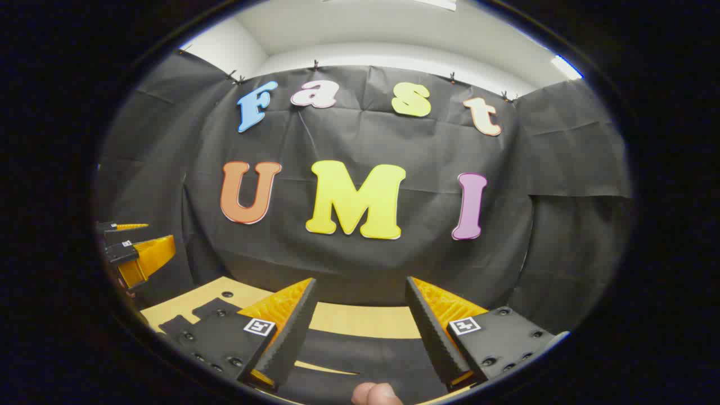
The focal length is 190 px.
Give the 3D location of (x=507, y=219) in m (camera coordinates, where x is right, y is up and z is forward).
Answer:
(0.718, -0.070, 0.678)

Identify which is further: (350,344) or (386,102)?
(386,102)

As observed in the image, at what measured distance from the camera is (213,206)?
58.4cm

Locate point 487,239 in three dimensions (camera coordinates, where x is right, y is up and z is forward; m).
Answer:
(0.577, -0.168, 0.676)

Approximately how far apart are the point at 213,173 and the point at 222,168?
5.1cm

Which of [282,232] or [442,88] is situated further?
[442,88]

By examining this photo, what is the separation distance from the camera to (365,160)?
678mm

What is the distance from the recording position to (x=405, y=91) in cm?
75.3

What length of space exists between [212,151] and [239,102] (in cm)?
33.7

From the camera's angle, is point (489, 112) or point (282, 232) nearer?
point (282, 232)

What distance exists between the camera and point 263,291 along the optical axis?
0.65m

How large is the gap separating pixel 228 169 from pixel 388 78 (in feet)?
3.21

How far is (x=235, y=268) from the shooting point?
0.59 meters

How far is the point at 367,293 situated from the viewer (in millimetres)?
640

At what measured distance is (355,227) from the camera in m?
0.65

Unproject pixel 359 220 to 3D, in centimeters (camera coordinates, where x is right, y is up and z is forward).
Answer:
(-0.8, -5.4, 64.9)

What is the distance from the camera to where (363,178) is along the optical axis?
2.196 ft

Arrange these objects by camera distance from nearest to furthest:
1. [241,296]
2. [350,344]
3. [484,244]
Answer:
[350,344]
[241,296]
[484,244]

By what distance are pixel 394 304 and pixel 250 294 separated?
63.0 cm

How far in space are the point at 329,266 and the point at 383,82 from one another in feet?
3.41

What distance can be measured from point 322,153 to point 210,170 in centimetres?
52.3

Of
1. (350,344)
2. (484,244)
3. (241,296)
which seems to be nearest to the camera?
(350,344)

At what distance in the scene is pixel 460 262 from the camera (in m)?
0.67
